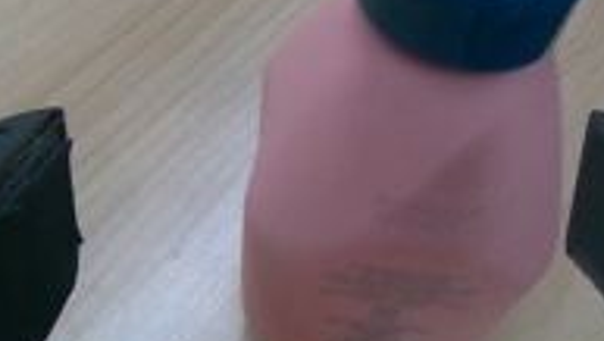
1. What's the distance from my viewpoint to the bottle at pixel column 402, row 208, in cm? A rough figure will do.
Around 13 cm.
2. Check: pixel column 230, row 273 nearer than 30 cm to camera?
Yes.
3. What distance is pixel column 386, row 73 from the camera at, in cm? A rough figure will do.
Around 12 cm.
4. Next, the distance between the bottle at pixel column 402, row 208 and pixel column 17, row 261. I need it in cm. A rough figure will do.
Around 7 cm.
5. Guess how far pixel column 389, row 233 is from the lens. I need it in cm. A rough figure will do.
Around 13 cm.
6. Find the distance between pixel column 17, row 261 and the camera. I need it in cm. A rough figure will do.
Around 8 cm.
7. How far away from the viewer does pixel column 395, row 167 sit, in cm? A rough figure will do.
Around 13 cm.
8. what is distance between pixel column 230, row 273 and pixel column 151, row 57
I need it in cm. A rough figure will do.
Around 9 cm.
